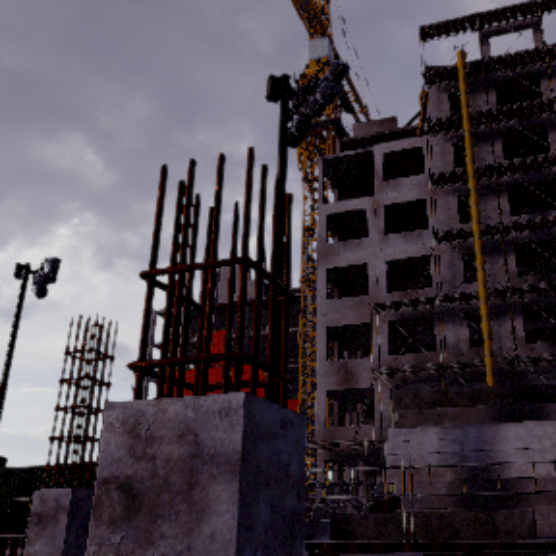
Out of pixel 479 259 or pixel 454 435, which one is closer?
pixel 454 435

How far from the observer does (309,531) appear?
44.9 ft

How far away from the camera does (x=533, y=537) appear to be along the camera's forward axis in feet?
36.0

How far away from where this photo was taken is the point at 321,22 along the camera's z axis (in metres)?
61.8

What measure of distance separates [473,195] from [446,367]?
401 inches

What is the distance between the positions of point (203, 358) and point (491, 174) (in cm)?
3790

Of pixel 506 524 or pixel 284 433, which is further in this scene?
pixel 506 524

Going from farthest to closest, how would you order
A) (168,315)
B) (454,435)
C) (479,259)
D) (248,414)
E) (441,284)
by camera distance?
1. (441,284)
2. (479,259)
3. (454,435)
4. (168,315)
5. (248,414)

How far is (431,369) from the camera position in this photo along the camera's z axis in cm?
3455

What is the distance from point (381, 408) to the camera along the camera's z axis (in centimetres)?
3569

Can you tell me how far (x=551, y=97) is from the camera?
118 feet

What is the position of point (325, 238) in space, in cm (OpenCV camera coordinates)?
(339, -265, 4125)

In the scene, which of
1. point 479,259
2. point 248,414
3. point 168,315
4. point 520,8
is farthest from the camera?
point 520,8

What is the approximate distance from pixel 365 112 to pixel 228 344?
76.1m

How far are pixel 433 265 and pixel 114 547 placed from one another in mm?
36612

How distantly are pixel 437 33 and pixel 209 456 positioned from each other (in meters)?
45.6

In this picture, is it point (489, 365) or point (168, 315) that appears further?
point (489, 365)

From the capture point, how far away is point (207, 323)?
8.40 feet

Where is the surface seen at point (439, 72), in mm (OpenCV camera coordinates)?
(11031, -13882, 40457)

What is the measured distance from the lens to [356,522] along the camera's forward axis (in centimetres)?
1244

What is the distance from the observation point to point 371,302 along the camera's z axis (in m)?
38.3

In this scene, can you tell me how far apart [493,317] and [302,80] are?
3581cm

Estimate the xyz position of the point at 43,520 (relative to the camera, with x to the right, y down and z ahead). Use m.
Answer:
(-2.96, 3.14, 8.51)
